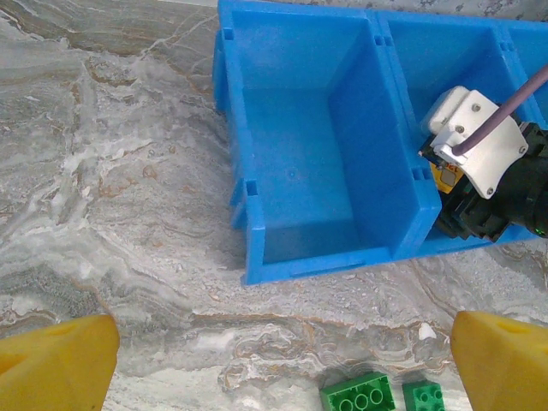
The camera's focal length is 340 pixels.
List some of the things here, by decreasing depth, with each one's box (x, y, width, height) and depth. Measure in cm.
1. blue plastic bin: [213, 0, 335, 284]; 41.2 cm
2. green toy brick: [320, 372, 75, 39]; 32.1 cm

